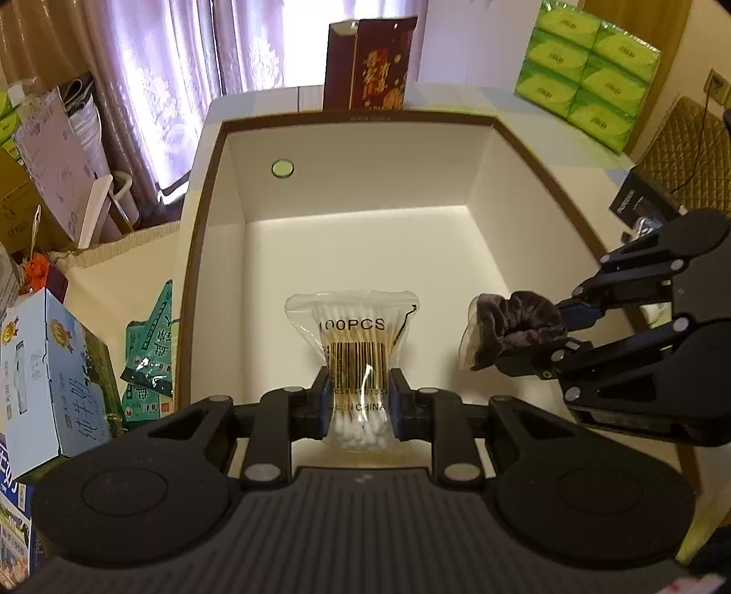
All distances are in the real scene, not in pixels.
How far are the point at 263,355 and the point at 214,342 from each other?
7.4cm

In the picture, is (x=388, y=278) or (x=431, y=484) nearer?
(x=431, y=484)

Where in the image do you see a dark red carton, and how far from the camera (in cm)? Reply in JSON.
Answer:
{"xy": [370, 64], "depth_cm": 34.7}

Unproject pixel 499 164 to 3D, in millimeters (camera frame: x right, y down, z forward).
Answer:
(118, -112, 267)

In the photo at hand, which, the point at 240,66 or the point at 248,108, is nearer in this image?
the point at 248,108

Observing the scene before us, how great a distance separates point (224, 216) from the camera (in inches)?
8.63

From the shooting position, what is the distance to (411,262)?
11.63 inches

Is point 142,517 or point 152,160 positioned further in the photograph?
point 152,160

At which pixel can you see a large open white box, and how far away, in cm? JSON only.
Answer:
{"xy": [480, 165], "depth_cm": 29.5}

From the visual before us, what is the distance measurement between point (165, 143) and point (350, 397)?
1496 mm

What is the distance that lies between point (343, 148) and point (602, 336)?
0.240m

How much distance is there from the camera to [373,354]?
0.450 feet

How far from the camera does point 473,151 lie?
28.3cm

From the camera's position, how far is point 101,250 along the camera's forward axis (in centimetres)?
60.6

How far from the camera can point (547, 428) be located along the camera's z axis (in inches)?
2.97

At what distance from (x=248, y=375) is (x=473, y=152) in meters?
0.267

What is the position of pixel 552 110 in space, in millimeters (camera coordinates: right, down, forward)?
(367, -356, 522)

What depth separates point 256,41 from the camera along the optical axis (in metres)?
0.962

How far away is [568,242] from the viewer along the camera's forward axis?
0.203 metres
